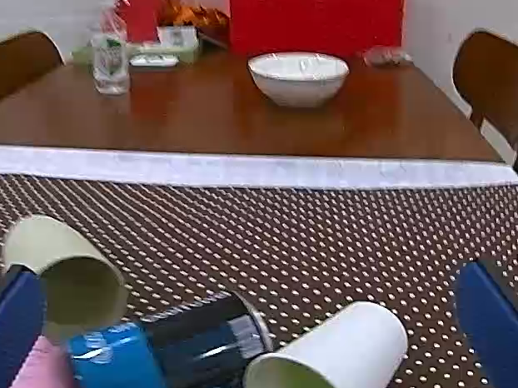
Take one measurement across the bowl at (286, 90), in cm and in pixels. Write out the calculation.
Real size ~ 15.0 cm
Opposite edges: (253, 80), (344, 80)
Apparent size = 344 - 253 = 91 px
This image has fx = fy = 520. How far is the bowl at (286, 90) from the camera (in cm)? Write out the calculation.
Depth = focal length * real size / apparent size = 520 * 15.0 / 91 = 85.7 cm
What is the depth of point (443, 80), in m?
1.40
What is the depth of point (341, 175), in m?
0.61
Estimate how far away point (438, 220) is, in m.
0.50
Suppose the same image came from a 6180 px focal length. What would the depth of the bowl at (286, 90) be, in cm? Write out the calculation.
Depth = focal length * real size / apparent size = 6180 * 15.0 / 91 = 1018.7 cm
